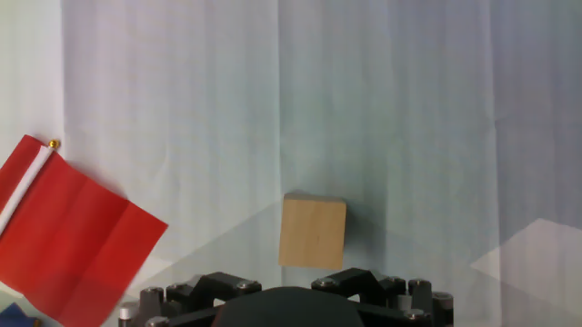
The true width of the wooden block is 5.6 cm.
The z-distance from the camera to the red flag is 41.8 cm.
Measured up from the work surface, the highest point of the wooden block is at 5.8 cm.
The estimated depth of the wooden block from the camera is 36.8 cm.
